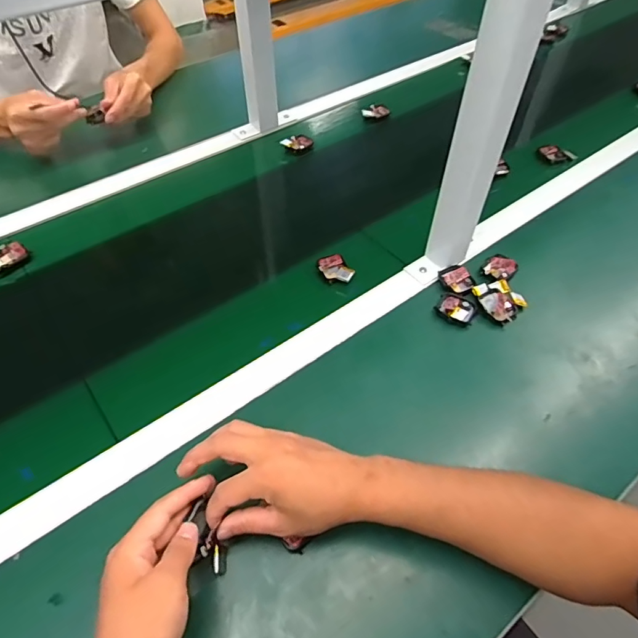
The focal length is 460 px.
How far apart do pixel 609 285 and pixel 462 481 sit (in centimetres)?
36.7

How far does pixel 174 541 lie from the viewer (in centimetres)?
35.2

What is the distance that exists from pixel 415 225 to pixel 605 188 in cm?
29.7

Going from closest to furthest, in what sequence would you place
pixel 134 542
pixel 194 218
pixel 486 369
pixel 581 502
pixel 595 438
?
pixel 134 542, pixel 581 502, pixel 595 438, pixel 486 369, pixel 194 218

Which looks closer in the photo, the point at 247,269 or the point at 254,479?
the point at 254,479

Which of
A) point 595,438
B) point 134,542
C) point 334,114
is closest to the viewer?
point 134,542

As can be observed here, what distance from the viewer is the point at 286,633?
1.205 ft

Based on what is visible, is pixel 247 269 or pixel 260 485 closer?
pixel 260 485

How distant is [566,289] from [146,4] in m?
0.931

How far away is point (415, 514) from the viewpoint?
36.0 cm

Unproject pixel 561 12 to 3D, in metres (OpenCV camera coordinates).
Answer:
(0.570, -0.720, 1.084)

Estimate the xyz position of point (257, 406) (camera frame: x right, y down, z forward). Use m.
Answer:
(-0.065, 0.092, 0.483)

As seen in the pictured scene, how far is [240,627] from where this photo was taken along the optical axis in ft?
1.209

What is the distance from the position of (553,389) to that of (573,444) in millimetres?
61

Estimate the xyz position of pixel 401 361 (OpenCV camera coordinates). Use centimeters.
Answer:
(9.5, 4.9, 52.8)

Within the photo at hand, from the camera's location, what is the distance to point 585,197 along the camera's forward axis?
67.7 cm

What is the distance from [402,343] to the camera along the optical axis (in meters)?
0.539

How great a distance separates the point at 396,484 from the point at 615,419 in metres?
0.263

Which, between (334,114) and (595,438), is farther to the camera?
(334,114)

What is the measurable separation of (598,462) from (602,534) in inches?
5.37

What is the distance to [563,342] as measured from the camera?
530mm

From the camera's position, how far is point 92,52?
0.925 m

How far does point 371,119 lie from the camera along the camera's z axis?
847 mm
